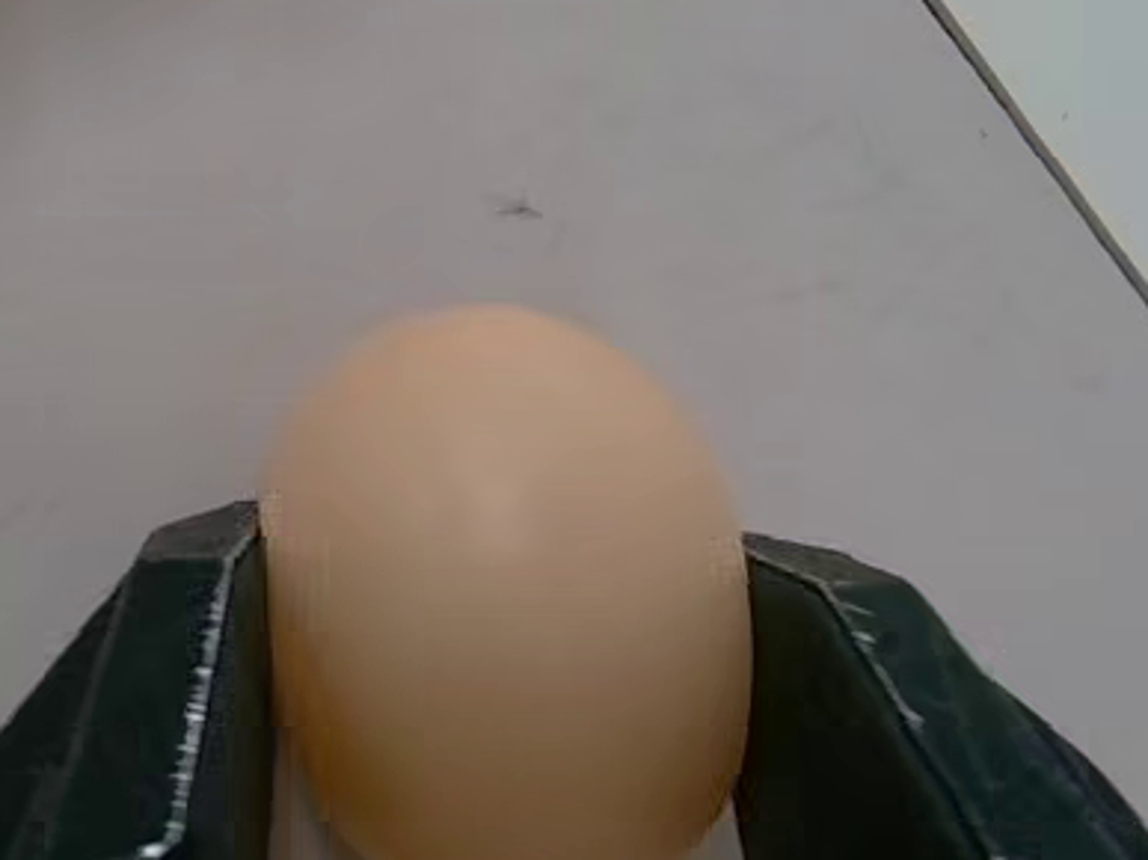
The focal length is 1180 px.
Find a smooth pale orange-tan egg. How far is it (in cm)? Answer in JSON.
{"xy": [514, 650], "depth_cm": 7.7}
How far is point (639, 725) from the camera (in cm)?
7.9
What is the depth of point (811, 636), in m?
0.076
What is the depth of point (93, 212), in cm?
11.4
